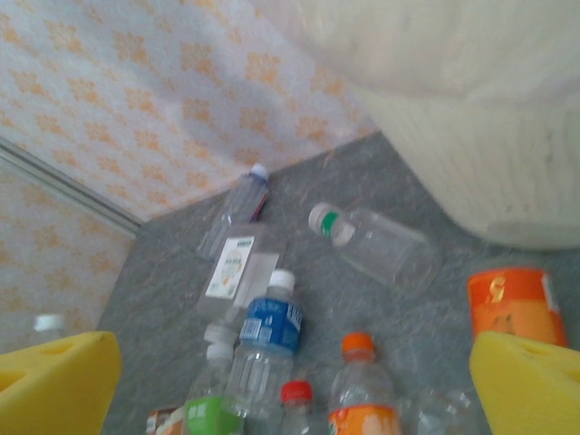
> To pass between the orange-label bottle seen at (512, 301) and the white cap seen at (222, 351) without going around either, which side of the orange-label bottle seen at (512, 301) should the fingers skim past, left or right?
Left
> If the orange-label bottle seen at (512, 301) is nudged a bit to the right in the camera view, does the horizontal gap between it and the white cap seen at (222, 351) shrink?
No
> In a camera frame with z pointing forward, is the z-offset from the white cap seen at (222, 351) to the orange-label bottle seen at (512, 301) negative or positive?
Negative
